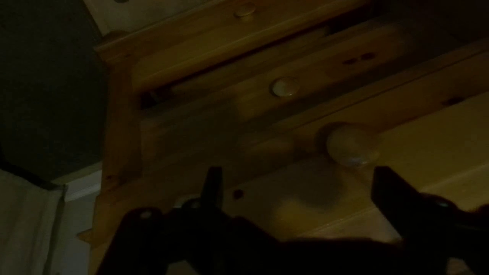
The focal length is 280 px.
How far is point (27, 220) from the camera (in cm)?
87.5
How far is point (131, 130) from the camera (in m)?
0.52
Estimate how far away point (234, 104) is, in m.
0.48
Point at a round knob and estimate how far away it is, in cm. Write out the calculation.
Pixel: (285, 87)
Opposite edges: (271, 89), (298, 84)
Apparent size = √((298 - 271)² + (89 - 84)²) = 27 px
Real size ≈ 4.4 cm
Distance from the camera = focal length × real size / apparent size = 280 × 4.4 / 27 = 45.6 cm
